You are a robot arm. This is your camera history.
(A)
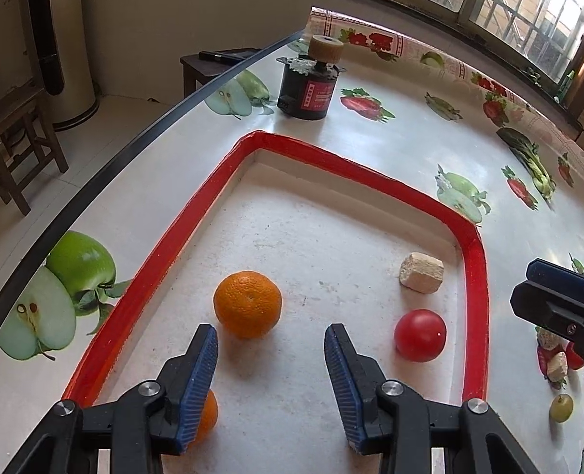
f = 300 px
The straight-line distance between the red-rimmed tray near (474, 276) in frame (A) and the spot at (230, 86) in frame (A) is 11.4 in.
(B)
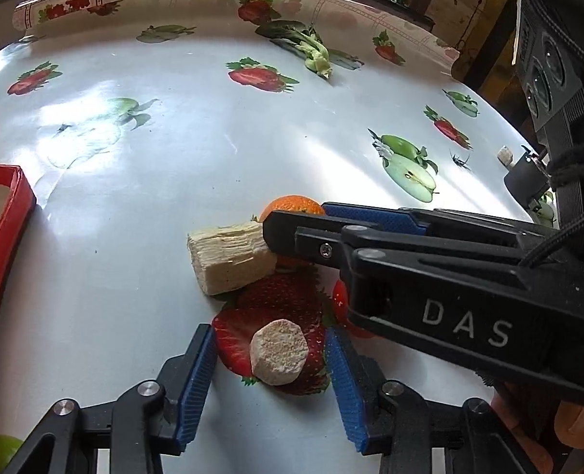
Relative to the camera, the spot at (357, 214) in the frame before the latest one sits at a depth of 9.2 in.
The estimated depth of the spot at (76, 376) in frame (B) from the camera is 3.6 in.
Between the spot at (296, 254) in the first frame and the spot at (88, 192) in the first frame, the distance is 6.3 in.
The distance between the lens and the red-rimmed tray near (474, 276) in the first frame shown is 7.8 in.
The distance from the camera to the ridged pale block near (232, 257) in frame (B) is 4.8 in.
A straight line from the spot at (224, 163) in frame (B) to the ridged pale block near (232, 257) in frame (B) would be 3.5 in long.
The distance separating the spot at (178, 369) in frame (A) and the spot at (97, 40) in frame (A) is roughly 81.5 in.
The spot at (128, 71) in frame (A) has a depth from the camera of 56.6 in.
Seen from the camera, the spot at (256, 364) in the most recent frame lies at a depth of 4.3 in.
